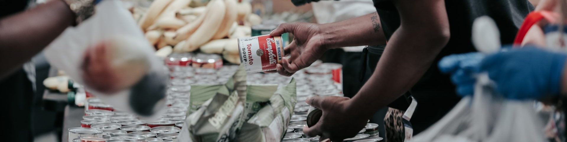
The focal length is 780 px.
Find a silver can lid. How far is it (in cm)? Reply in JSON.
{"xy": [85, 130], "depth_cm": 145.0}
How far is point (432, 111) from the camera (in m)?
1.466
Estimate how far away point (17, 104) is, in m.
1.302
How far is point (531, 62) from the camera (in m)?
0.968
